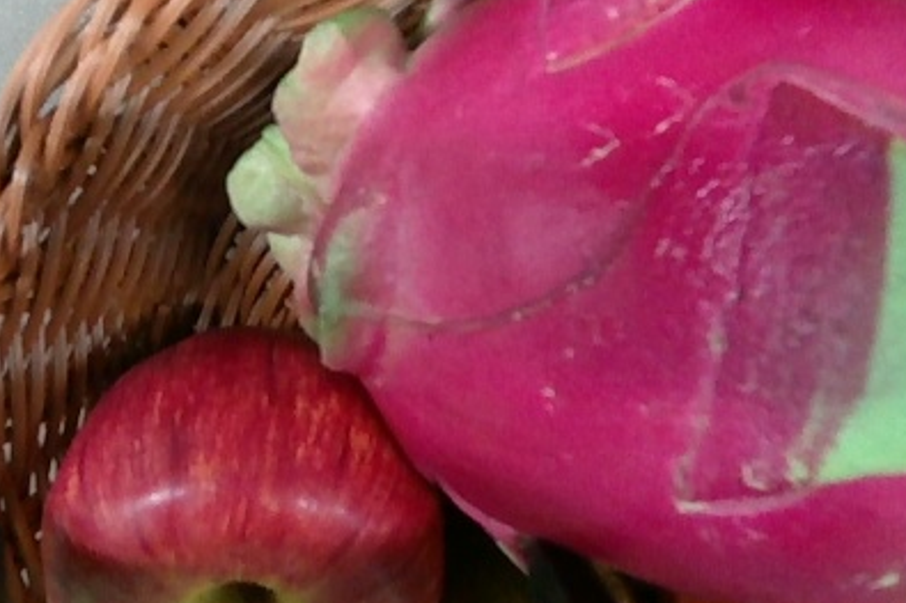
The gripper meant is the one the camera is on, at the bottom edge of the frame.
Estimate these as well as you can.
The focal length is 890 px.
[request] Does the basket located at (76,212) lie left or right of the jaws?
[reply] left
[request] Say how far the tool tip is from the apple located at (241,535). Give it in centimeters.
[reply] 2.8 cm
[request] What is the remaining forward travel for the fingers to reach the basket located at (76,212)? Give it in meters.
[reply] 0.006 m
